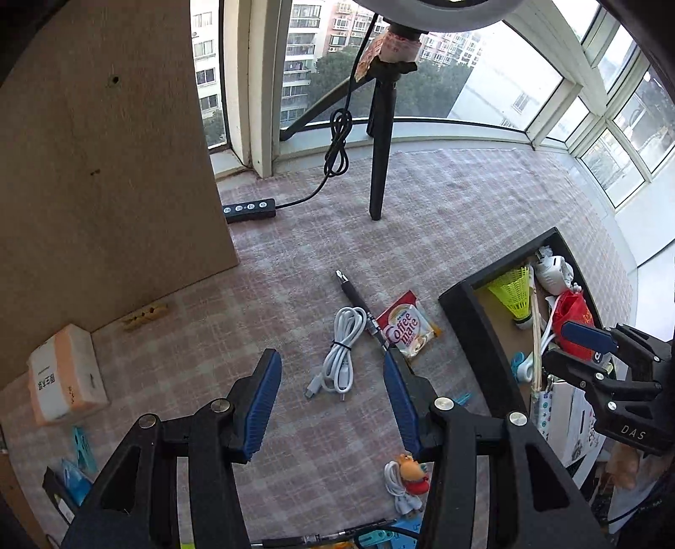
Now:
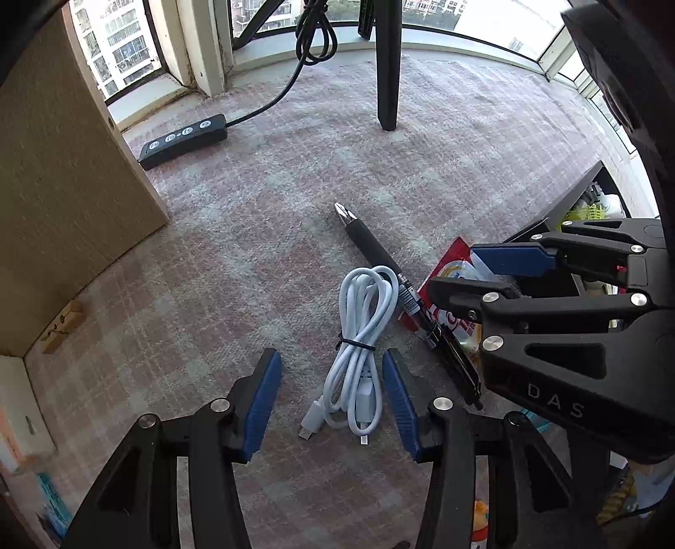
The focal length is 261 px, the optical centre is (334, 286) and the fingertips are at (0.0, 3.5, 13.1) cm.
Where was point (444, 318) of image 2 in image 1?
[392, 336]
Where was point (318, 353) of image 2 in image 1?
[320, 347]
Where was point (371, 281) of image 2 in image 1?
[352, 315]
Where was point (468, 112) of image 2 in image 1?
[436, 200]
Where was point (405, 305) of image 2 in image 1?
[369, 329]
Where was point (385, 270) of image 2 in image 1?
[360, 310]
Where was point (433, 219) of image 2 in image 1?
[393, 280]
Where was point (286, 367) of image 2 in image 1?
[302, 353]
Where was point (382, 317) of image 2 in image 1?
[356, 333]
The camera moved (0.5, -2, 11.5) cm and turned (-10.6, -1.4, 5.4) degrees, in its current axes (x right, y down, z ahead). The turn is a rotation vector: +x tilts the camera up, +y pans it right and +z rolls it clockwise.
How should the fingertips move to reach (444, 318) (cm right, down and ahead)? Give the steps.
In image 1: (392, 336)
Lens distortion: too large to triangulate
Depth ≈ 13.0 cm
Right of the camera ≈ 5.9 cm
Down from the camera ≈ 1.7 cm
From the fingertips = (right, down, depth) - fingertips = (5.9, 1.7, 13.0) - (0.0, 3.5, 13.1) = (5.9, -1.8, -0.1) cm
Between the fingers? no
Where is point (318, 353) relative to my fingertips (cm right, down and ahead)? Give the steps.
In image 1: (320, 347)
Lens distortion: small
With the camera's turn undone = (320, 347) rotated by (10.6, 1.4, -5.4) degrees = (330, 298)
Parallax in y = 298 - 353 = -55 px
Pixels from centre = 298 - 286 = 12 px
Depth = (focal length * move down - pixels from centre * move ahead) / parallax = (261 * (-2) - 12 * 11.5) / (-55) = (-522 - 138) / (-55) = -660 / (-55) = 12.0 cm
Right of the camera = (x - centre x) * depth / focal length = (318 - 334) * 12.0 / 261 = -0.7 cm
Down from the camera = (y - centre y) * depth / focal length = (353 - 286) * 12.0 / 261 = 3.1 cm
From the fingertips = (right, down, depth) - fingertips = (-0.7, 3.1, 12.0) - (0.0, 3.5, 13.1) = (-0.7, -0.4, -1.1) cm
Between the fingers? yes
